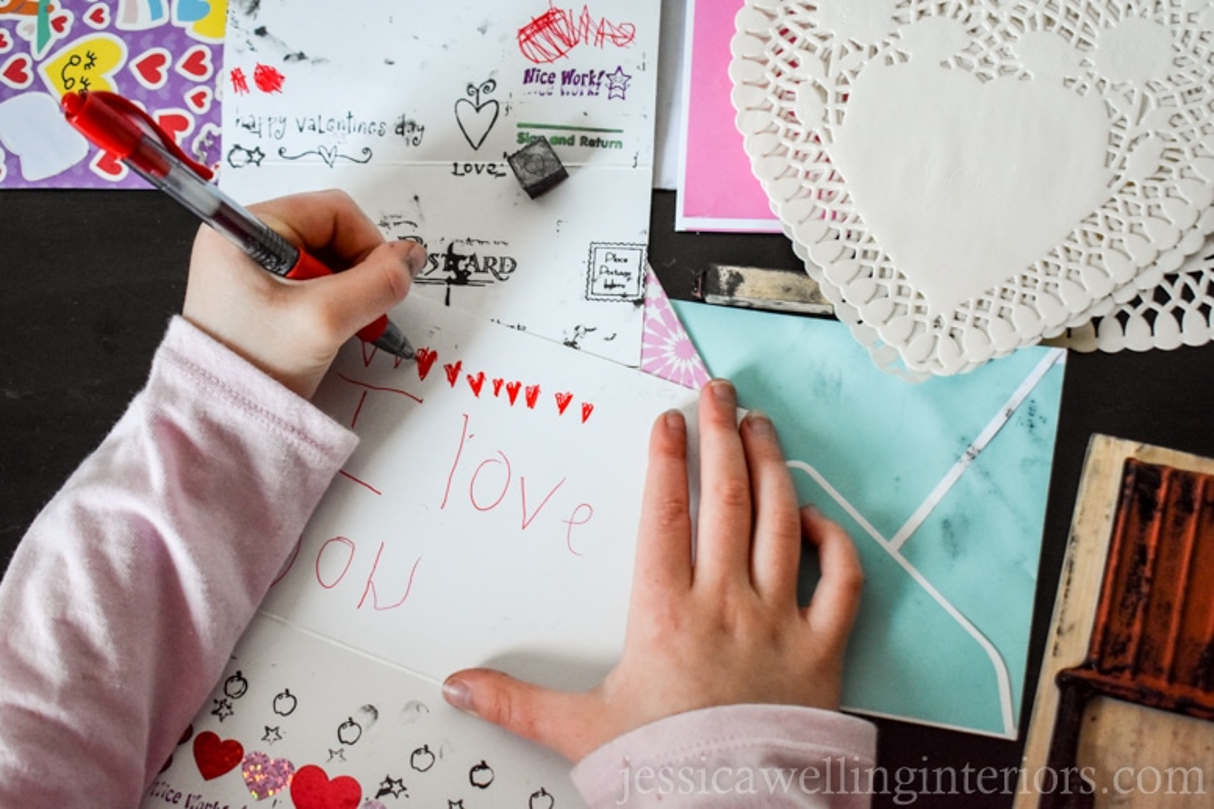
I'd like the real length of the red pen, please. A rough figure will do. Around 0.13 metres long.
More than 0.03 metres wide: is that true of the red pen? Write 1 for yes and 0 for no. 0
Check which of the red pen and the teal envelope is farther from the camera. The teal envelope.
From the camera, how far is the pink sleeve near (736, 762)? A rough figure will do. 0.38 metres from the camera.
